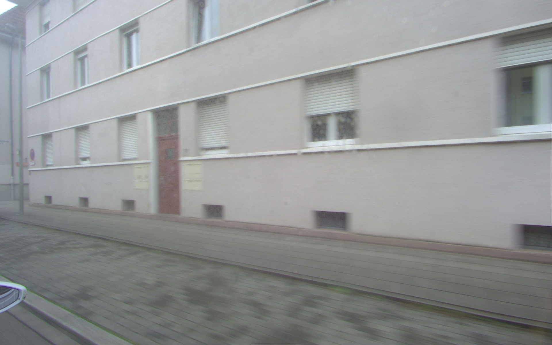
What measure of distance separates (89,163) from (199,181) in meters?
6.19

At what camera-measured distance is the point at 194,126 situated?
802cm

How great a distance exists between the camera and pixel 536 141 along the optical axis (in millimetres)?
4130

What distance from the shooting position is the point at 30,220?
9.40 m

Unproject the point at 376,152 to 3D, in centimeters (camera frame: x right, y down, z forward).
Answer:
(190, -46, 537)

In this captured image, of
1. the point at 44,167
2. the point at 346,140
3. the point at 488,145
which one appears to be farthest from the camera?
the point at 44,167

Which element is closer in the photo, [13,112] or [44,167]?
[44,167]

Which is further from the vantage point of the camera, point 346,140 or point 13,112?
point 13,112

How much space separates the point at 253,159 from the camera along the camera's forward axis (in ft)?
22.7

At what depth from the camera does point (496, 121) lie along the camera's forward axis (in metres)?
4.41

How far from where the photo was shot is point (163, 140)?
9.04m

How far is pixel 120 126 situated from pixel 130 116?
577 millimetres

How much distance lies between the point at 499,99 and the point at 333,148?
2.77 metres

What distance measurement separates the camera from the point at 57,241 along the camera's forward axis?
6.56 metres

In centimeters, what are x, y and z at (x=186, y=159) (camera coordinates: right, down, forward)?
(-259, -51, 817)

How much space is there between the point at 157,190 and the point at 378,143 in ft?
23.1

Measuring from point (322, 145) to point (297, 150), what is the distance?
0.55 meters

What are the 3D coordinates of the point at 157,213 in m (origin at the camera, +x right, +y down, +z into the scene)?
(-3.82, 1.10, 9.12)

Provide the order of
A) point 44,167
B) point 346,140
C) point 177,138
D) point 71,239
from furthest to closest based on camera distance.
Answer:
1. point 44,167
2. point 177,138
3. point 71,239
4. point 346,140

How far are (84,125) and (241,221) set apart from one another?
29.3ft

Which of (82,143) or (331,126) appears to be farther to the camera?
(82,143)

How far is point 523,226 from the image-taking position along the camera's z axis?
4284 mm

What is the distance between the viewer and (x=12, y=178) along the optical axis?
18276mm
